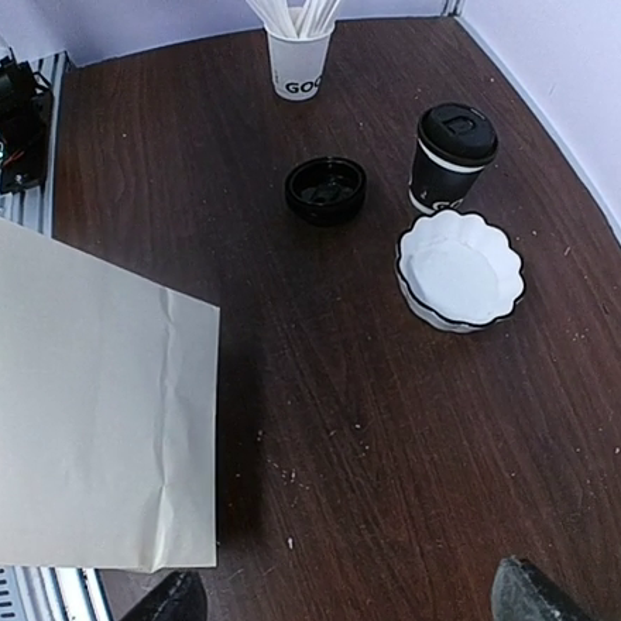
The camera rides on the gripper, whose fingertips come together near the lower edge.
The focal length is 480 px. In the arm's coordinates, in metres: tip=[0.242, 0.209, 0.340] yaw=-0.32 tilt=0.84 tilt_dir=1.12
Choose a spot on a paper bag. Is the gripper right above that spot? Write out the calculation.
Paper bag: pixel (51, 374)
Going straight down, the gripper lands at: (301, 550)
Offset right in the picture ≈ -0.155 m
Offset up in the picture ≈ 0.094 m
Picture right, in the arm's axes = (cos(yaw), sin(yaw)) = (cos(-0.32), sin(-0.32)) = (0.949, -0.315)
Picture up, in the arm's axes = (-sin(yaw), cos(yaw)) = (0.315, 0.949)
Move = offset right * picture right + offset up * picture up = -0.155 * (0.949, -0.315) + 0.094 * (0.315, 0.949) = (-0.117, 0.138) m
New position = tip + move = (0.242, 0.209) + (-0.117, 0.138) = (0.125, 0.347) m
Length of the move = sqrt((-0.117)^2 + 0.138^2) = 0.181 m
Lined up (within 0.02 m)? 0.181 >= 0.02, so no
